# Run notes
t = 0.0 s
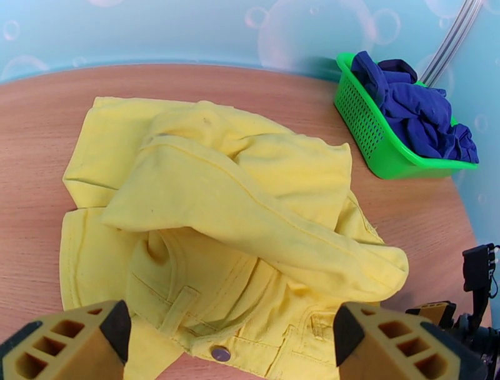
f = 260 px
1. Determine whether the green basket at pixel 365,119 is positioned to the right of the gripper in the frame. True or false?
true
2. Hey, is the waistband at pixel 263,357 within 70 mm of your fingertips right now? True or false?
false
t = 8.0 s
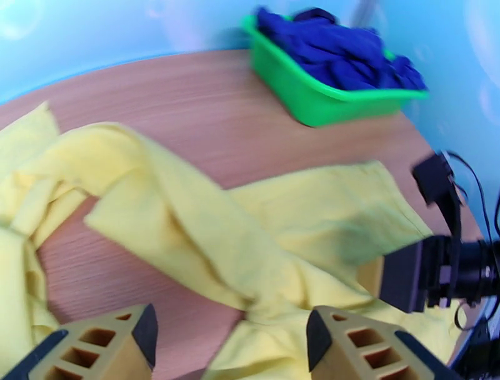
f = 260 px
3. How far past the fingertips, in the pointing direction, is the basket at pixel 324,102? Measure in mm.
298 mm
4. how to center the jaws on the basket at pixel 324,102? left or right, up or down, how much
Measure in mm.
123 mm to the right and 40 mm up
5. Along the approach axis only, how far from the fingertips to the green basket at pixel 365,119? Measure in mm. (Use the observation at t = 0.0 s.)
316 mm
